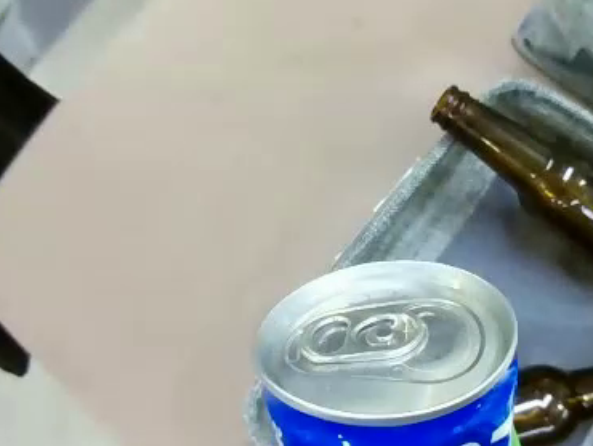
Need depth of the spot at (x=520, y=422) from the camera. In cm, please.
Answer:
around 30.9 centimetres
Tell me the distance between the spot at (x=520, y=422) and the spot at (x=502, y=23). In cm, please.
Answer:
around 32.1 centimetres
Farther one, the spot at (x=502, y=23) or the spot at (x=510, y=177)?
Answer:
the spot at (x=502, y=23)
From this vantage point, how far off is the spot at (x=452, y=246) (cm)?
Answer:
around 39.0 centimetres
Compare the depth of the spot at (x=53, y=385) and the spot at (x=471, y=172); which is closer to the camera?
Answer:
the spot at (x=471, y=172)
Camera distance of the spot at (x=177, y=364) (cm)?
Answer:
around 40.8 centimetres
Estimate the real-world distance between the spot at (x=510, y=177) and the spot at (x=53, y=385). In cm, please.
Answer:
around 132.8 centimetres
